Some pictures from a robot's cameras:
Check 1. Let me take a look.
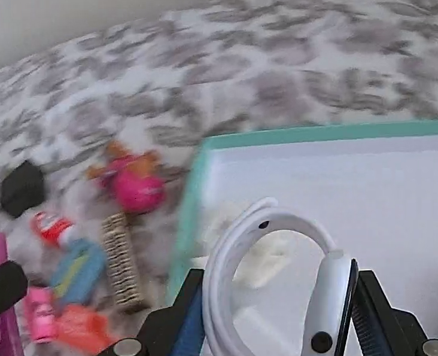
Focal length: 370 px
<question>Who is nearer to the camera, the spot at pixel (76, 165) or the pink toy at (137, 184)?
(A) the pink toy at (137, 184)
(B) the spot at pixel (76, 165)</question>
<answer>A</answer>
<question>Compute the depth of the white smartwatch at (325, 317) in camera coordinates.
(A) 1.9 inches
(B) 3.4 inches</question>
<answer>B</answer>
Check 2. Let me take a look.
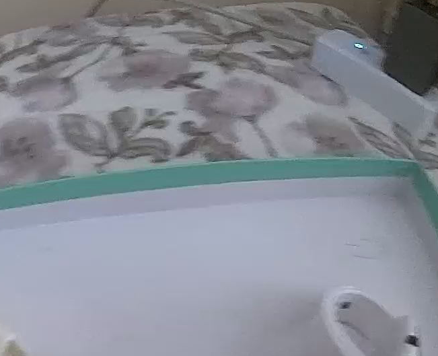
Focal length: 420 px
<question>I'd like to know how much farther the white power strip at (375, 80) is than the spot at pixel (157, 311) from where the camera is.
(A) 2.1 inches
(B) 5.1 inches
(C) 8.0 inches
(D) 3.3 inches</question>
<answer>B</answer>
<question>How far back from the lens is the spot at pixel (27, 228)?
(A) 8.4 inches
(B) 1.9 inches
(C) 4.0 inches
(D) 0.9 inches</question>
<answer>A</answer>
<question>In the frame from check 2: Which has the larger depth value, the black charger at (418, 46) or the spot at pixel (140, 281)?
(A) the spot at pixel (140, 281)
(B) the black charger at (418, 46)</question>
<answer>B</answer>
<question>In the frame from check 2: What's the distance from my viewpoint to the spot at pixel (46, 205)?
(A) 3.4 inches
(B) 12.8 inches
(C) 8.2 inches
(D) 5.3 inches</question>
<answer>C</answer>
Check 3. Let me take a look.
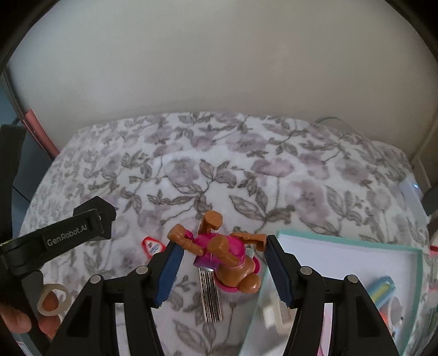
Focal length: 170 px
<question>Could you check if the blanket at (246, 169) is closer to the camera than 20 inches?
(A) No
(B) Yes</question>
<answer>B</answer>
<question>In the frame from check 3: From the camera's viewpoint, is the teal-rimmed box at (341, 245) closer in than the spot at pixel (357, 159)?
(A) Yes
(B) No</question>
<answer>A</answer>
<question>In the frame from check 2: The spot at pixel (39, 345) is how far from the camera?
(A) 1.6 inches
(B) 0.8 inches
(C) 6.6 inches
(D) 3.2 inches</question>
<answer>C</answer>
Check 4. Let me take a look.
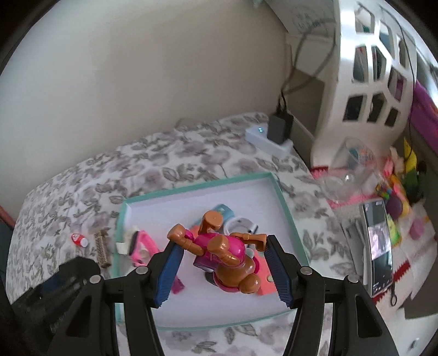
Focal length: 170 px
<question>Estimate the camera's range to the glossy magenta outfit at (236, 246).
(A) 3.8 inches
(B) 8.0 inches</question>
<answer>A</answer>
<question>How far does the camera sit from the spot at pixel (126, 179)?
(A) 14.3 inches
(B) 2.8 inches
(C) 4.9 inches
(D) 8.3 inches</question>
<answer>A</answer>
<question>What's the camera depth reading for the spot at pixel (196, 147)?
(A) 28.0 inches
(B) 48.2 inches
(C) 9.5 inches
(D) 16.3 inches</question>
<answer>D</answer>
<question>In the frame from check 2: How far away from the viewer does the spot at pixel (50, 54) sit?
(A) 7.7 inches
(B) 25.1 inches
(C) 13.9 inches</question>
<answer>C</answer>
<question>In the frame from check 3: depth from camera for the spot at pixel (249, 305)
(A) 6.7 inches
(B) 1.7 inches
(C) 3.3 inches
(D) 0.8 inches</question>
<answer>A</answer>
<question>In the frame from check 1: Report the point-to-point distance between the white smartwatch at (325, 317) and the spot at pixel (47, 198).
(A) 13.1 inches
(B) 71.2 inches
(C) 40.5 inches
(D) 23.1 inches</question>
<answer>A</answer>
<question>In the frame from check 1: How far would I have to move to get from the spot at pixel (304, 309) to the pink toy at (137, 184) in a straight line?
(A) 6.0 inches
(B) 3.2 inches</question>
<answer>A</answer>
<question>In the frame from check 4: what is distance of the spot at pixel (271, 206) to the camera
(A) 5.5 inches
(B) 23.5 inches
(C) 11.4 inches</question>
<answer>C</answer>
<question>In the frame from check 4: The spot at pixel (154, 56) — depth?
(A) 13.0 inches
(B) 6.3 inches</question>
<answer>A</answer>
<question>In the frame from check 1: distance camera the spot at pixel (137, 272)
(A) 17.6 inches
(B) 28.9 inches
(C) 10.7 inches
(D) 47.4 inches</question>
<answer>C</answer>
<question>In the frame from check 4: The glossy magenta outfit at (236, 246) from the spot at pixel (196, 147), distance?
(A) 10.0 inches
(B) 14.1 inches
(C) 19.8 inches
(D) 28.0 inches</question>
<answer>B</answer>
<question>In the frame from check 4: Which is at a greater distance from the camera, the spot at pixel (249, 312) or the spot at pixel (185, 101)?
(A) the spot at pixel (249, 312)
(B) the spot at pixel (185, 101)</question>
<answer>B</answer>
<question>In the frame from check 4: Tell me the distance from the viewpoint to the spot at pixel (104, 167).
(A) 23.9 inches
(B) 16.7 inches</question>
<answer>B</answer>
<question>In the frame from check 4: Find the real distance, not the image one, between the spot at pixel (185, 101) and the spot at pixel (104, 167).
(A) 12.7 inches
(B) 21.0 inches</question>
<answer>A</answer>
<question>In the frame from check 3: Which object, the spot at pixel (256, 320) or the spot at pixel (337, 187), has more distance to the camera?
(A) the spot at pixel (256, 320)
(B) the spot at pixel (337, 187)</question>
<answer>B</answer>
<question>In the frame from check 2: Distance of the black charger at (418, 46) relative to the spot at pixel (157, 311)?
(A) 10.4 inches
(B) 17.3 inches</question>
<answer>A</answer>
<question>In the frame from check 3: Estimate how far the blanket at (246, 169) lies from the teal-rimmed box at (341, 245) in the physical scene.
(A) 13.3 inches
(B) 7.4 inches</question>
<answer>B</answer>
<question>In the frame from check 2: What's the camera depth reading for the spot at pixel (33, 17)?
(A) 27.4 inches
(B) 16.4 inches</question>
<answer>B</answer>
